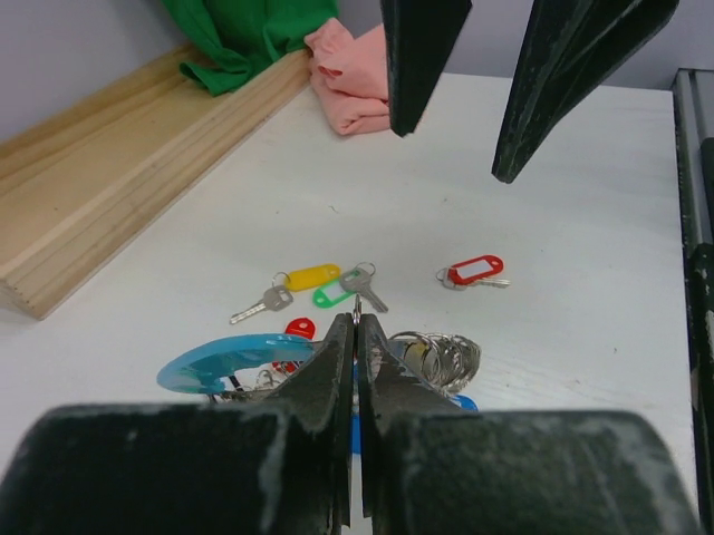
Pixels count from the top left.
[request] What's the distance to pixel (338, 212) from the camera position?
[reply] About 17.1 in
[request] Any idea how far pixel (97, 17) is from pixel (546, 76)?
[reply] About 26.9 in
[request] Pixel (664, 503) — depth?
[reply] About 1.1 in
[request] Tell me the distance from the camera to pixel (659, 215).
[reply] About 15.3 in
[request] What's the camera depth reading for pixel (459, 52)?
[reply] About 26.5 in
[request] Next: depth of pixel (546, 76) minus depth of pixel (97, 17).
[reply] About -17.9 in
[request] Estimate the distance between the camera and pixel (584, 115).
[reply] About 20.9 in
